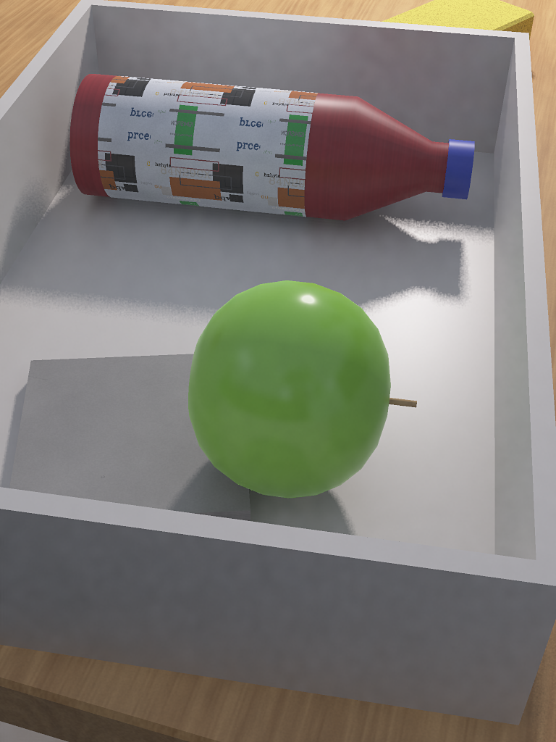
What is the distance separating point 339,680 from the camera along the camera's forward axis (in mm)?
320

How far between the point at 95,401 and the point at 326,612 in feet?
0.528

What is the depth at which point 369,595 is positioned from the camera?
287 millimetres

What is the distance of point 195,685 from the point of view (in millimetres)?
329

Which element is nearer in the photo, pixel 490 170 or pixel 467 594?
pixel 467 594

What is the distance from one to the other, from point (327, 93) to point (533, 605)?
387 mm

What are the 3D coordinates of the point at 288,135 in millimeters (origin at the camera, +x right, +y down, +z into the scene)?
(5, -118, 492)

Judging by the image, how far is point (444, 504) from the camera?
1.265 ft

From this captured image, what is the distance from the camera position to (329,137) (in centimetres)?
49.0

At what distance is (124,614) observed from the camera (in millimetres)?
315

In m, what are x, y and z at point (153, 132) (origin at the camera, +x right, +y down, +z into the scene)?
(-0.063, -0.122, 0.500)

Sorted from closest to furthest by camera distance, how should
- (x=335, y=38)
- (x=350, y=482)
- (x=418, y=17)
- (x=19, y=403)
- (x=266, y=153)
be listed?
1. (x=350, y=482)
2. (x=19, y=403)
3. (x=266, y=153)
4. (x=335, y=38)
5. (x=418, y=17)

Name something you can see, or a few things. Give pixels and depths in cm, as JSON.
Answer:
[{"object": "bottle", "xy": [253, 149], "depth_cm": 49.5}]

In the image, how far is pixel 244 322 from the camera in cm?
33.9

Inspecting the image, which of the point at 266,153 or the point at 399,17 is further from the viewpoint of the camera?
the point at 399,17

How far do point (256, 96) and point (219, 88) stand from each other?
0.021 metres

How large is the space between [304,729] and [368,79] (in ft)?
1.273

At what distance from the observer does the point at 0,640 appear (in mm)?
338
